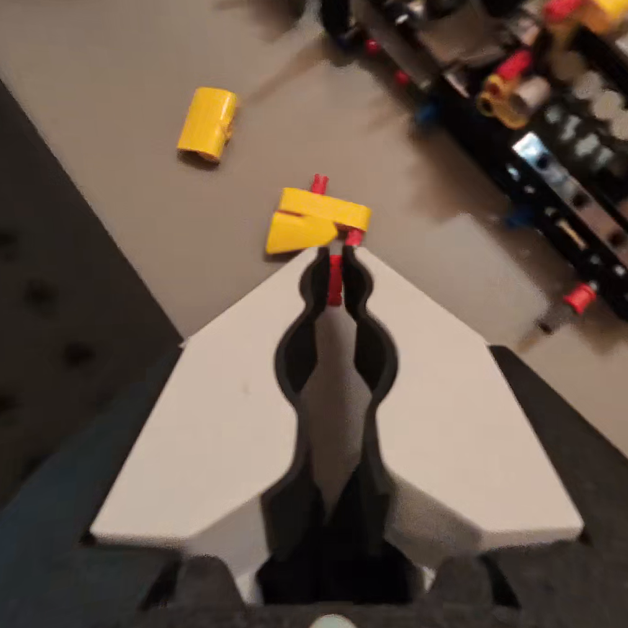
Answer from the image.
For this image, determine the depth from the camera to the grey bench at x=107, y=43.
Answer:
Looks like 0.186 m.
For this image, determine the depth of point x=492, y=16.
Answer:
Looks like 0.161 m.
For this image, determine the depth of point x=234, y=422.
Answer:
Looks like 0.081 m.
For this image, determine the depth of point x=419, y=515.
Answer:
Looks like 0.067 m.
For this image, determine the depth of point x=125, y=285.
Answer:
Looks like 0.163 m.
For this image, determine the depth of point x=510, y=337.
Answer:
Looks like 0.168 m.
